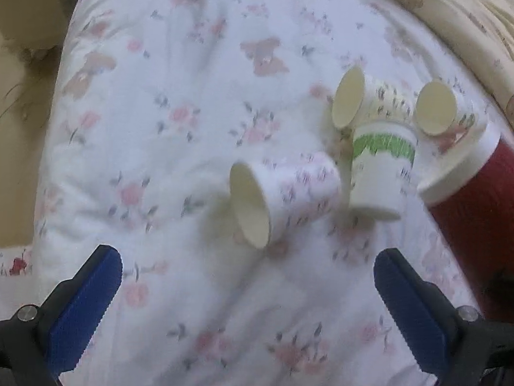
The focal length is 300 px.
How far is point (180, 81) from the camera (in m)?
0.292
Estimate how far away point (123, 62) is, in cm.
27.2
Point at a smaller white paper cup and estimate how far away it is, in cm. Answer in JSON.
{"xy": [275, 197], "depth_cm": 19.7}
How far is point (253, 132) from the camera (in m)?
0.287
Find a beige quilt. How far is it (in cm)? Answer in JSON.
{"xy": [456, 6], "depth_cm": 39.6}
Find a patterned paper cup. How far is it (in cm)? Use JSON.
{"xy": [362, 100], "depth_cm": 26.3}
